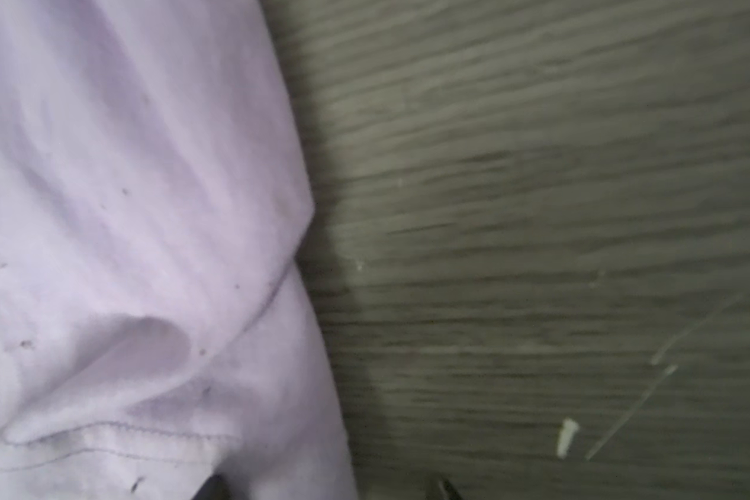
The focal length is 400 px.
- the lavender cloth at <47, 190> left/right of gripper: left
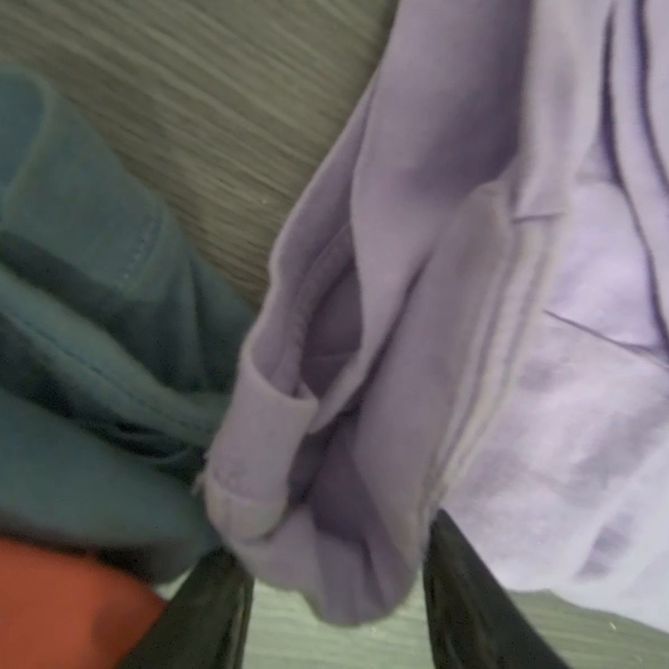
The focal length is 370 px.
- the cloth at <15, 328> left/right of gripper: left
